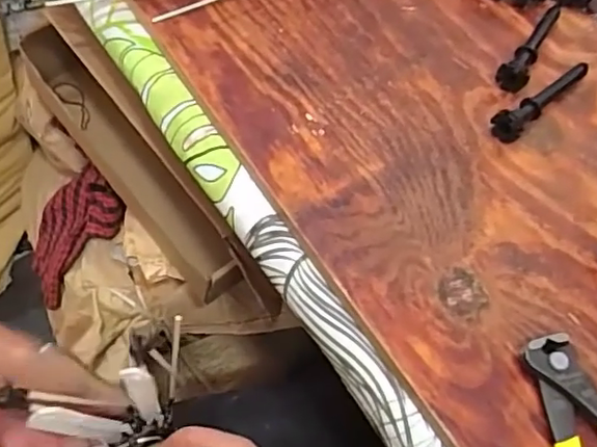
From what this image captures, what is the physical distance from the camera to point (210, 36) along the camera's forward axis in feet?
1.475

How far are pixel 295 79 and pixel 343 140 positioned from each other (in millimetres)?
62

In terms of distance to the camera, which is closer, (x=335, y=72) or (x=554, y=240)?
(x=554, y=240)

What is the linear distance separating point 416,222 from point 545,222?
0.082 metres

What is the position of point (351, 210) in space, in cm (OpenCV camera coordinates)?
(3.3, -0.8, 38.2)

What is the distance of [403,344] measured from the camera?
13.43 inches

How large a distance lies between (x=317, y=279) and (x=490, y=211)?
0.384 ft

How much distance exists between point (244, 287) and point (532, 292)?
0.430 m

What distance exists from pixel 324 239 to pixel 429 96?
0.140 meters

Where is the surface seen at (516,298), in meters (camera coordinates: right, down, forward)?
(0.126, 0.044, 0.362)

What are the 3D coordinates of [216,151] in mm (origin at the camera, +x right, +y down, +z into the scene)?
(-56, -49, 419)

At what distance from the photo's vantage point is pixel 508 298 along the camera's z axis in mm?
362

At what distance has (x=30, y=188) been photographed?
43.78 inches

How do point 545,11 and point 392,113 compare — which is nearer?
point 392,113

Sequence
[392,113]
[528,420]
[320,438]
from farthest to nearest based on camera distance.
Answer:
[320,438], [392,113], [528,420]

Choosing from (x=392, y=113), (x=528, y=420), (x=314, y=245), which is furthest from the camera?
(x=392, y=113)

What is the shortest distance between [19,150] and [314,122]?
32.05 inches

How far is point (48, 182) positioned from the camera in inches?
43.91

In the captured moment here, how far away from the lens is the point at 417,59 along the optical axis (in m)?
0.453

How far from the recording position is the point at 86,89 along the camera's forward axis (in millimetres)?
708

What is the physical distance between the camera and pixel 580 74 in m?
0.452

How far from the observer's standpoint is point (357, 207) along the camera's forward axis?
15.10 inches
